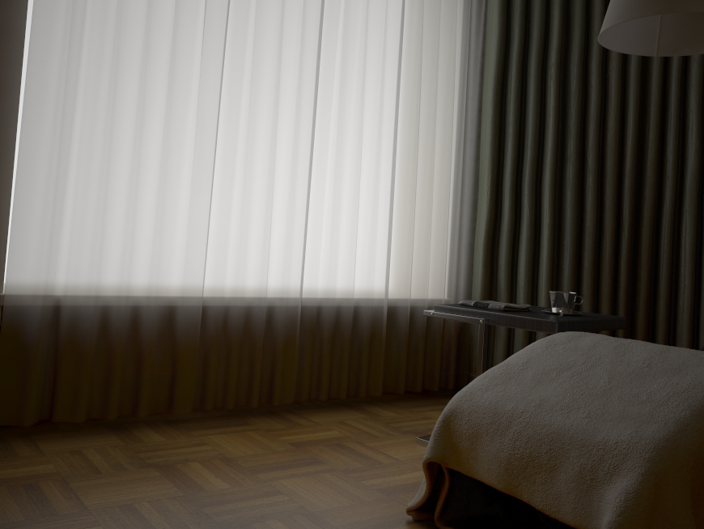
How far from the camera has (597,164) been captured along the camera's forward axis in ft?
11.3

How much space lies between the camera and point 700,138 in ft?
11.2

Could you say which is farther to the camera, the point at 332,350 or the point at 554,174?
the point at 554,174

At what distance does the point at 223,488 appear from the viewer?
2.11 meters

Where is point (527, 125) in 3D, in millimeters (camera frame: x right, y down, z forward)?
(870, -686, 3507)

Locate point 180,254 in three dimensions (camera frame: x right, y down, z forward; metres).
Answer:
(-0.66, -0.04, 2.78)

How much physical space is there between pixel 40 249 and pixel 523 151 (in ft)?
7.43

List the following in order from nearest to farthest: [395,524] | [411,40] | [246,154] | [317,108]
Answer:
[395,524] < [246,154] < [317,108] < [411,40]

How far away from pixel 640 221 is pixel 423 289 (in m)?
1.12

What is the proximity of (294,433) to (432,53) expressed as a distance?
6.24 ft

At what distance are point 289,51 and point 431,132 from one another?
84 centimetres

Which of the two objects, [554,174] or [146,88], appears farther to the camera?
[554,174]

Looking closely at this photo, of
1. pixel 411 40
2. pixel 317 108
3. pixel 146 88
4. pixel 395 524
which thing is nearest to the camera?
pixel 395 524

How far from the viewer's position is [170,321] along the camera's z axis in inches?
109

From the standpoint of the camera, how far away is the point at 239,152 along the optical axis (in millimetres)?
2883

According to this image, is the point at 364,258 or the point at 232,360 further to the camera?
the point at 364,258

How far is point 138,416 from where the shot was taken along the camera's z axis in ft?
8.79

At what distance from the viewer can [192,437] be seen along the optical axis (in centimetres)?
261

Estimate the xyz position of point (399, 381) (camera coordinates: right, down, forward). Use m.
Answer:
(0.22, 0.54, 3.40)

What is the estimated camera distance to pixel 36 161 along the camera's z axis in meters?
2.44

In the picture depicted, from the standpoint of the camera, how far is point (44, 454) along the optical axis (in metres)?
2.31

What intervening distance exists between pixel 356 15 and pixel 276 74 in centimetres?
53

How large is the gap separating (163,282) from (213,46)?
0.94 m
